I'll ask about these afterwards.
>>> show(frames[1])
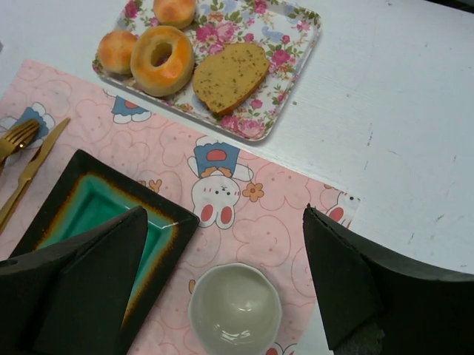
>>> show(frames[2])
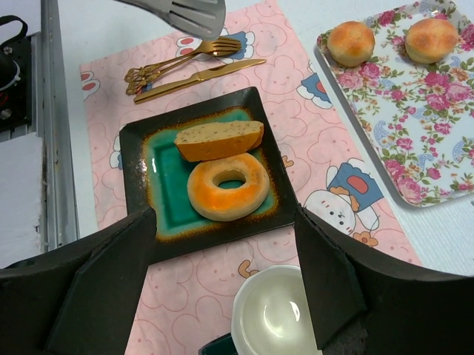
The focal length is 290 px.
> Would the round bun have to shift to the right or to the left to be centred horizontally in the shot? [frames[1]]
Right
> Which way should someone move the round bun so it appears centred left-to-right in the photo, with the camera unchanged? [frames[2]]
Left
